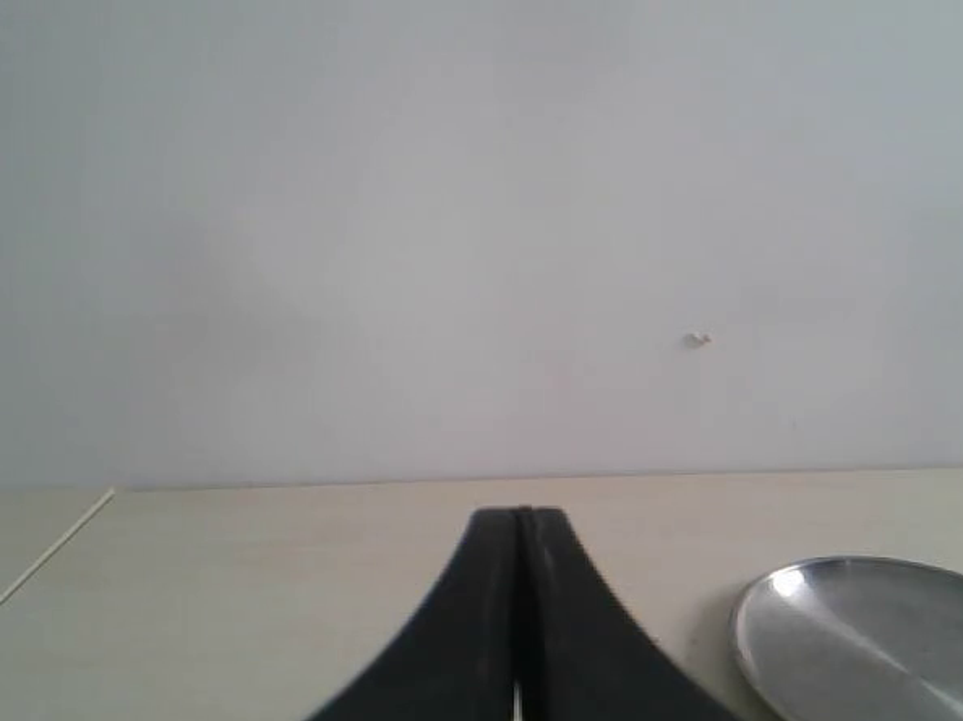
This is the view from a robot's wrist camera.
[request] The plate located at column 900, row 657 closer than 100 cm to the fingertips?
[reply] Yes
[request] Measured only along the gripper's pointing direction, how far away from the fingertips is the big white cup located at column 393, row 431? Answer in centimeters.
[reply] I can't see the big white cup here.
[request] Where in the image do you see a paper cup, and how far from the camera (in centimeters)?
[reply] The camera can't see the paper cup from here.
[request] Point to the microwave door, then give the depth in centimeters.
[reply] I'd need a view that shows the microwave door, and this one doesn't.
